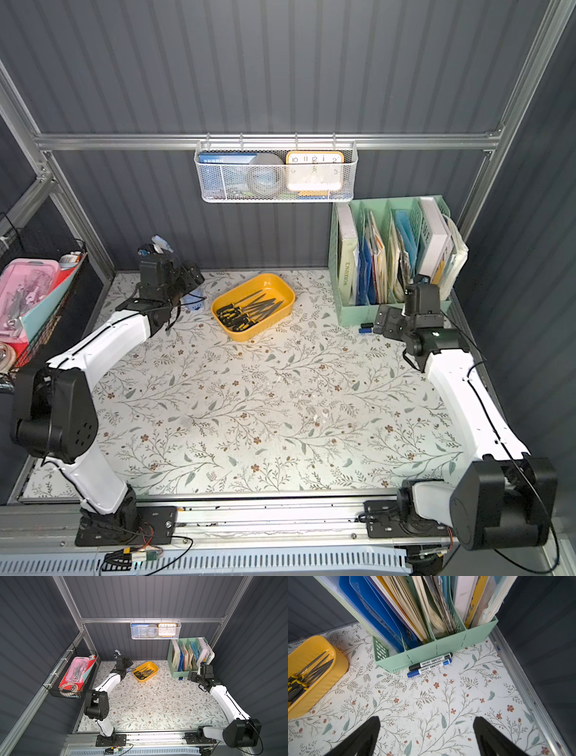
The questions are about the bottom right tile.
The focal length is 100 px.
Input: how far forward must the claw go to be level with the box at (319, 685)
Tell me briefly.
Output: Around 17.6 cm to go.
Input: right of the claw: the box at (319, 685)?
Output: no
